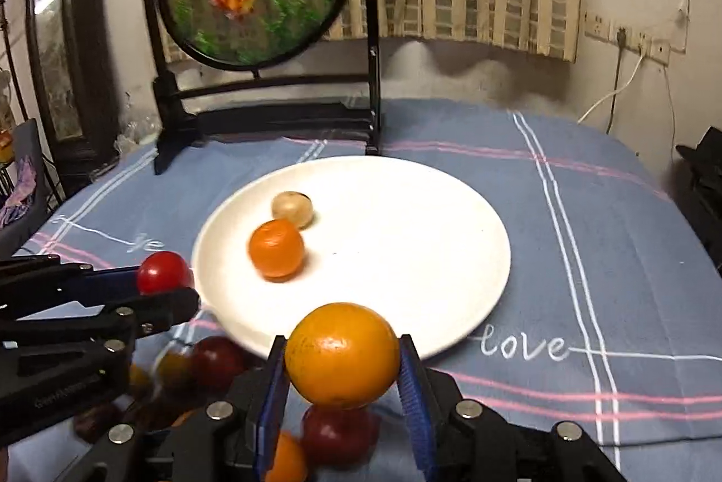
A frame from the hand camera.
Q1. If I tell you to grab whichever is farther left in the image, which do you take, the orange @ <342, 353> or the tomato @ <165, 270>?
A) the orange B) the tomato
A1. B

Q2. Which side of the frame, left or right, would you cut away to lose the orange @ <342, 353> while keeping the tomato @ <165, 270>?
A) left B) right
A2. B

Q3. Subtracting the camera distance of the tomato @ <165, 270> from that of the orange @ <342, 353>, is the result positive or negative?
A) positive B) negative
A3. B

